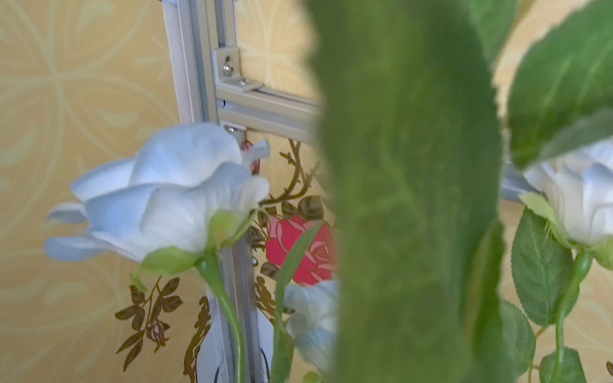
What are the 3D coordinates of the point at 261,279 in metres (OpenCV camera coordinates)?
(-0.049, 0.102, 0.514)

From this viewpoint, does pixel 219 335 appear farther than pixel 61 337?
Yes

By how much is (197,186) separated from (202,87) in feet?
0.776

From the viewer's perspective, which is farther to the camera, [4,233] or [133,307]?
[133,307]

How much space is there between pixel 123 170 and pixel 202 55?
0.229 metres

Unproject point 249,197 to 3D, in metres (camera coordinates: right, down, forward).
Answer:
(-0.024, 0.002, 0.195)

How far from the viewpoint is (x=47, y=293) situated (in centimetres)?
34.8

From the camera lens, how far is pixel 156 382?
18.61 inches

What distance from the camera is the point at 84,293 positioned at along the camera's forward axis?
0.373 metres

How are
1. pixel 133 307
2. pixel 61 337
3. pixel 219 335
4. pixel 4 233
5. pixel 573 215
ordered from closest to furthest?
pixel 573 215 < pixel 4 233 < pixel 61 337 < pixel 133 307 < pixel 219 335

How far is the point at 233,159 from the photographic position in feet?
0.622

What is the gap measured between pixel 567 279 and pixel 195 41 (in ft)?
1.121

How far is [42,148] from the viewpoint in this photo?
0.317 meters

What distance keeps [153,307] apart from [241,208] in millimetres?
290

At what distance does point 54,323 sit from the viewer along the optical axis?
35.9 cm

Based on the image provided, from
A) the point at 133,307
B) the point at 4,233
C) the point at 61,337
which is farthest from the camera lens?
the point at 133,307

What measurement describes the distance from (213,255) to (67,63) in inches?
7.84

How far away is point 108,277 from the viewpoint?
388mm

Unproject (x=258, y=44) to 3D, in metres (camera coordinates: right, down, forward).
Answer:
(-0.039, -0.127, 0.379)

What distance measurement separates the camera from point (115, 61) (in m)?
0.340

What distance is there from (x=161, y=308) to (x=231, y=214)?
11.82 inches

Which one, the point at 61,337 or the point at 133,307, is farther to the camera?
the point at 133,307

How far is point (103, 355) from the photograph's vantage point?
406 millimetres
